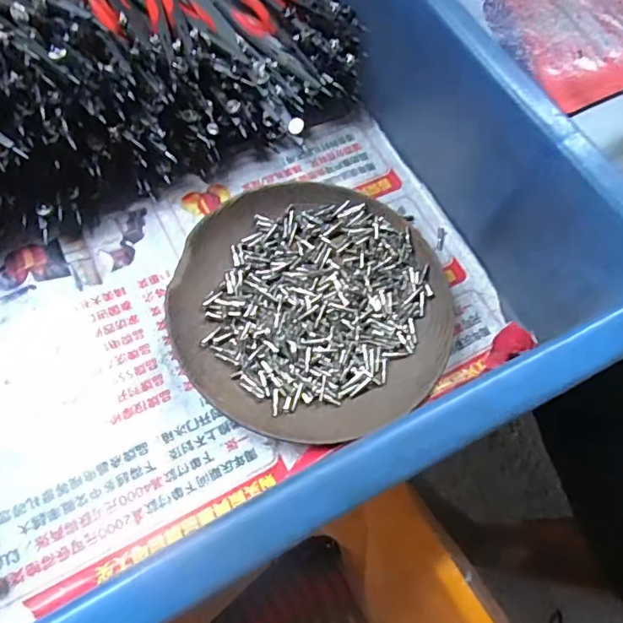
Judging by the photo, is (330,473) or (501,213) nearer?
(330,473)

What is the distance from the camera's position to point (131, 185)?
0.781 feet

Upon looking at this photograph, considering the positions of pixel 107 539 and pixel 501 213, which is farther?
pixel 501 213

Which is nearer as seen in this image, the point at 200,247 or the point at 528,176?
the point at 528,176

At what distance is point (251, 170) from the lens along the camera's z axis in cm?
25.3

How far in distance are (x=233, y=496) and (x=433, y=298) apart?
115mm

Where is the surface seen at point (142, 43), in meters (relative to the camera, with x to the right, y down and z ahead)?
(-0.068, -0.108, 0.204)

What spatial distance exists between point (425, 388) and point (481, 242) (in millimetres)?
79

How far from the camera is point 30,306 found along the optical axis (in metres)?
0.213

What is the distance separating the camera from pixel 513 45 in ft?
1.045

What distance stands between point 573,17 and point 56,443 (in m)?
0.392

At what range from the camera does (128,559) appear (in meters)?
0.176

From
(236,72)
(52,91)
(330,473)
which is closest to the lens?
(330,473)

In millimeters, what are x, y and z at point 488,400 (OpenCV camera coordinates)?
(49, 25, 139)

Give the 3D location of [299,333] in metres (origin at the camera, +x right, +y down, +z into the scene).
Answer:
(-0.005, 0.009, 0.210)

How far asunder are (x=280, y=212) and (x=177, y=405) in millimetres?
97

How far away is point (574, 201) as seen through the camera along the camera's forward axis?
0.594ft

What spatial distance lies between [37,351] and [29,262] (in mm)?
43

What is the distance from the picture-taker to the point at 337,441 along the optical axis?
188 millimetres

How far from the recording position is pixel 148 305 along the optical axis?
220 mm

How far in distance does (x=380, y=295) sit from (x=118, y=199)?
0.130 metres

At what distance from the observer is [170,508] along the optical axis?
0.187 meters

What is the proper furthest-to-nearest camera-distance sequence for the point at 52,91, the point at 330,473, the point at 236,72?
the point at 236,72 > the point at 52,91 > the point at 330,473
